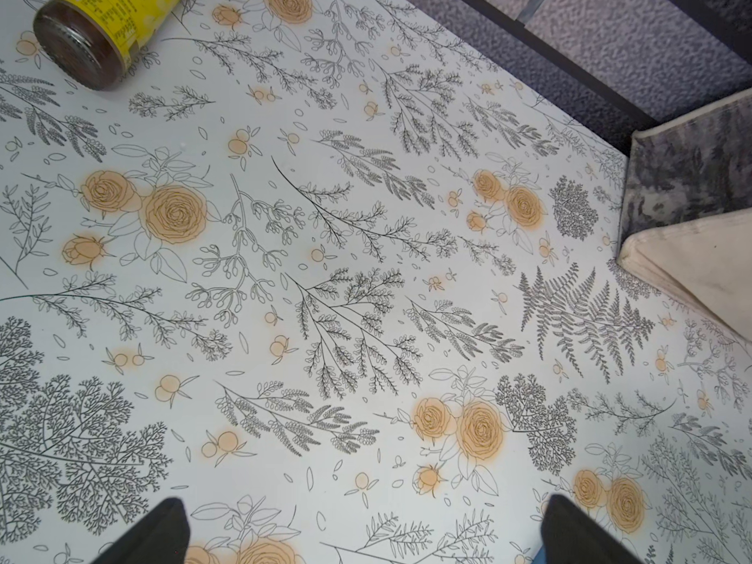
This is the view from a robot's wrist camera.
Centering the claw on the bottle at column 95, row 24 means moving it 15.2 centimeters left and 12.8 centimeters up.
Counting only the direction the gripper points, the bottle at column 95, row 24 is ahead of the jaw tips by 19.3 centimeters.
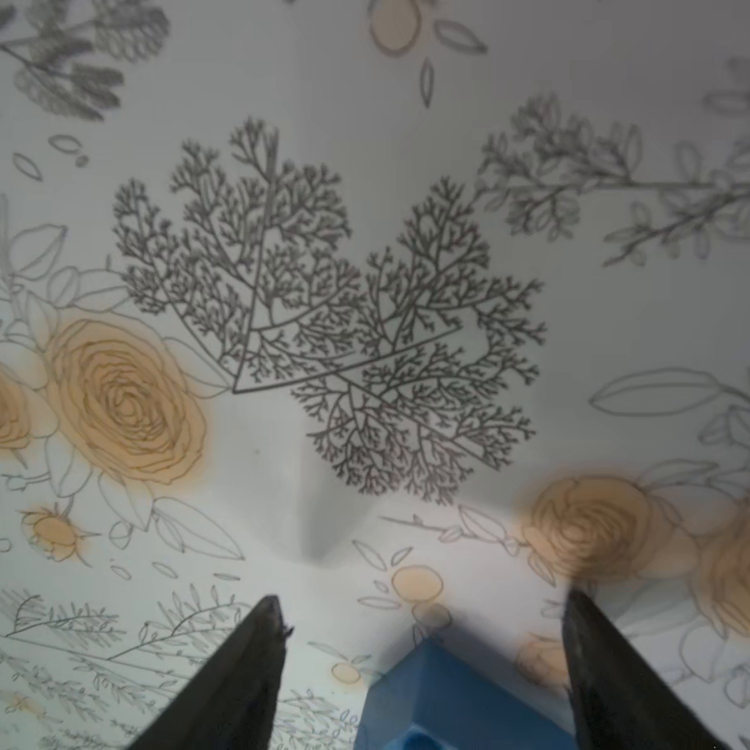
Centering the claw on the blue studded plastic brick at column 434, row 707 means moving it 0.3 centimeters right and 1.7 centimeters down.
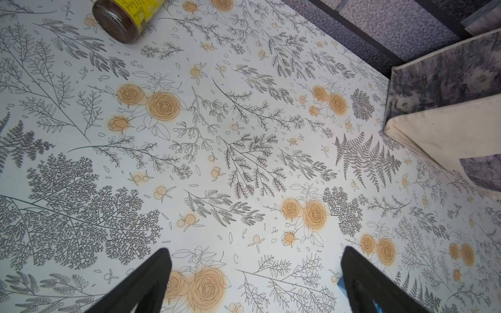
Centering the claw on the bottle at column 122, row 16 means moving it 14.9 centimeters left and 13.0 centimeters up.
